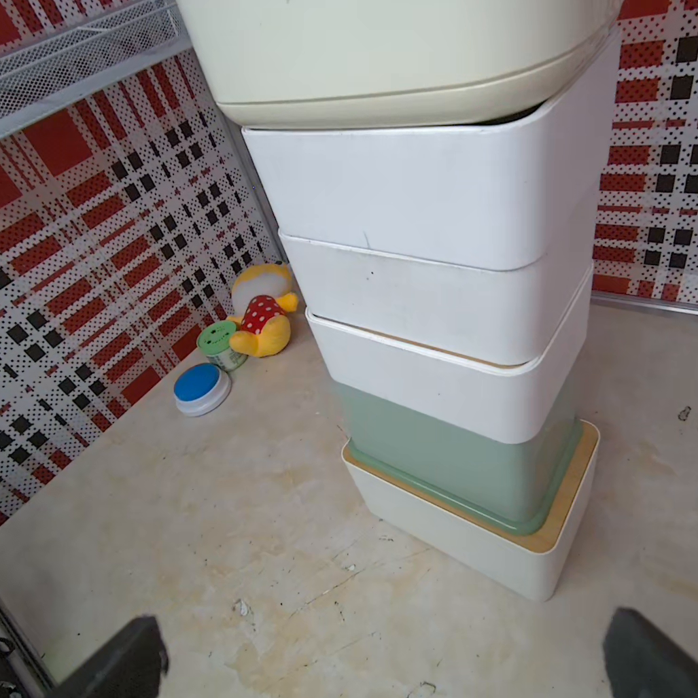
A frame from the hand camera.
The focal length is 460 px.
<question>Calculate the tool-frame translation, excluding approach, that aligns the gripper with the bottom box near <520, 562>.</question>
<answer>11.6 cm to the right, then 19.3 cm down.</answer>
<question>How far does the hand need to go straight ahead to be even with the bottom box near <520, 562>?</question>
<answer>20.8 cm.</answer>
